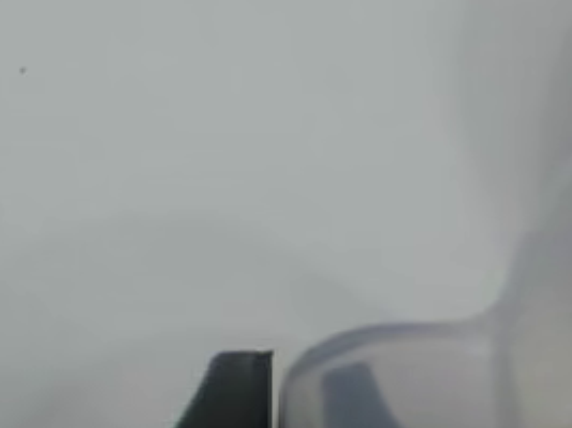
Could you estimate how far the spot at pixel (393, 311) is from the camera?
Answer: 19.3 cm
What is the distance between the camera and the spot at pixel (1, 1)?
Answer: 24.1 cm
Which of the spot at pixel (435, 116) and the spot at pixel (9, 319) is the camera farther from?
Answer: the spot at pixel (435, 116)
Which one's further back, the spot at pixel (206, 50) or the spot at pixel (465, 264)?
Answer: the spot at pixel (206, 50)
